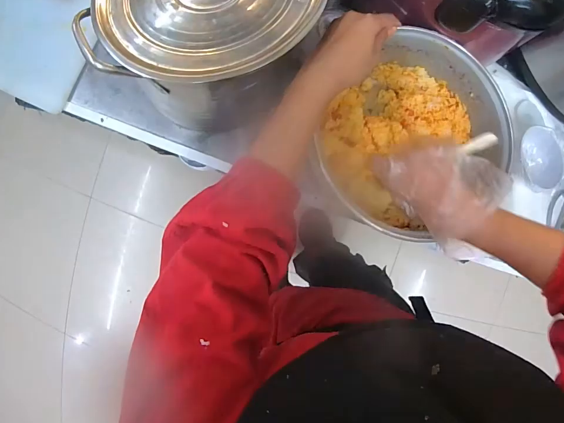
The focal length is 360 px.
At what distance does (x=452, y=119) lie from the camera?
421 millimetres

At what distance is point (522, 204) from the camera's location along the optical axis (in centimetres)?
48.7

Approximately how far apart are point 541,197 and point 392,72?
0.329 meters

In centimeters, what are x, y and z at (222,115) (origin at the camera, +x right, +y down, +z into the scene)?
(-7.7, -11.9, 44.2)

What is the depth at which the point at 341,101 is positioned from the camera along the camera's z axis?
1.423 feet

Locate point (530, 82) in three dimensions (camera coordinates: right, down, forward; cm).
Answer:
(41.3, -21.7, 47.8)

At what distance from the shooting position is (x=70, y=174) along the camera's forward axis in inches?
47.59

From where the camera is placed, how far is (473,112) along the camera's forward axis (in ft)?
1.327

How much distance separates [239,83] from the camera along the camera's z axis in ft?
1.346

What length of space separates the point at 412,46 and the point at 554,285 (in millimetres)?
309

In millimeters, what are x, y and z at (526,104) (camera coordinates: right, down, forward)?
(404, -178, 488)

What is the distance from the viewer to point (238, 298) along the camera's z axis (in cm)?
27.4

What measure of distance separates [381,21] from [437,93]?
15.7 centimetres

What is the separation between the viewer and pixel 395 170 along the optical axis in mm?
348

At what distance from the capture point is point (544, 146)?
469 mm
